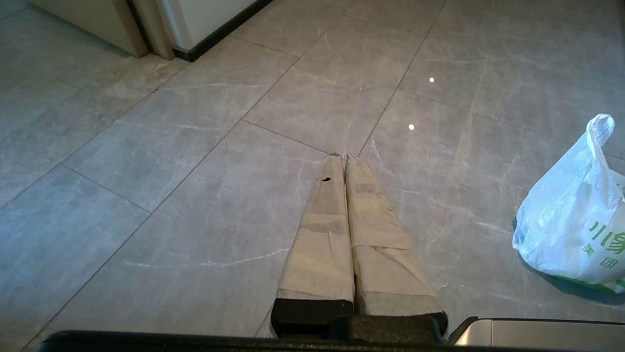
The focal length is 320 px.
Question: Between the spot at [532, 47] and the spot at [189, 20], what's closest to the camera?
Answer: The spot at [189, 20]

Question: Between the spot at [474, 136] and the spot at [297, 19], what's closest to the camera?
Answer: The spot at [474, 136]

Question: Between the spot at [442, 75] and the spot at [106, 218], what's closest to the camera?
Answer: The spot at [106, 218]

Question: How far off is the spot at [141, 212] from whoever took this picture?
Answer: 84.7 cm

Question: Distance from the spot at [106, 218] to the spot at [297, 19]?
Answer: 116.9 cm

